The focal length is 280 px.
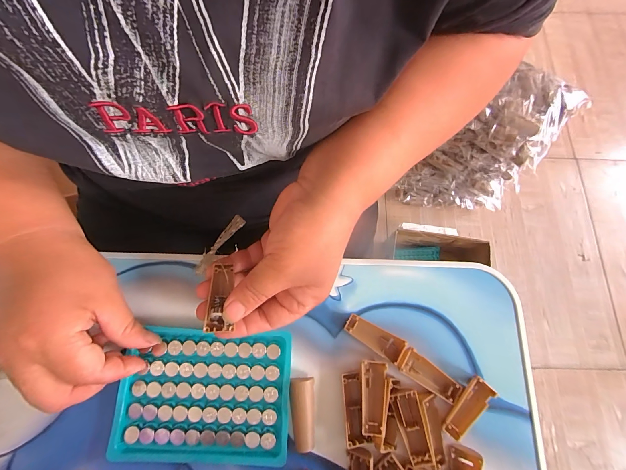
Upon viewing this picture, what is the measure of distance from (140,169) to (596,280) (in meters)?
1.128

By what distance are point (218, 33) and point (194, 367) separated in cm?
22.8

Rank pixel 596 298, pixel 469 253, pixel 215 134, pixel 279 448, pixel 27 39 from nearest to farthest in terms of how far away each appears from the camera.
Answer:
1. pixel 27 39
2. pixel 215 134
3. pixel 279 448
4. pixel 469 253
5. pixel 596 298

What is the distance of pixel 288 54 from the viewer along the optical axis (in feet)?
0.468

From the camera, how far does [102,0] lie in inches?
4.86

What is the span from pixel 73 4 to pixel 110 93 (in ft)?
0.116

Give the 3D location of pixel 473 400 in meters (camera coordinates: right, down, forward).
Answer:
(0.129, 0.132, 0.228)

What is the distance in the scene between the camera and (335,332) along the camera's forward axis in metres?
0.243

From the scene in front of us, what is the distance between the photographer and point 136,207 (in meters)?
0.310

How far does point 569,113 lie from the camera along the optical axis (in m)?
0.604

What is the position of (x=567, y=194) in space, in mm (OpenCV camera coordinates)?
(767, -122, 858)

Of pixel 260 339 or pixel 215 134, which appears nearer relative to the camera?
pixel 215 134

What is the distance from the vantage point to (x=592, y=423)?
73.3cm

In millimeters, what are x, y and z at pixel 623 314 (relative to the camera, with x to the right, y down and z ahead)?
(870, 222, 798)

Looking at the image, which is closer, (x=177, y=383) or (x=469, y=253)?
(x=177, y=383)

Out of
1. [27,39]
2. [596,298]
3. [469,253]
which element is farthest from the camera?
[596,298]

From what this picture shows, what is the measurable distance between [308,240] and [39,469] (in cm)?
27.1

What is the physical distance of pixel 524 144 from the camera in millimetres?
575

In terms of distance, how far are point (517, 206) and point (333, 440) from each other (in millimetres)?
892

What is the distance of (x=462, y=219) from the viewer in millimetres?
843

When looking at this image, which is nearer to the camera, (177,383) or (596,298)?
(177,383)

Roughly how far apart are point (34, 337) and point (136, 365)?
70mm

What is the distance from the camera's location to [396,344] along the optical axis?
0.239 m
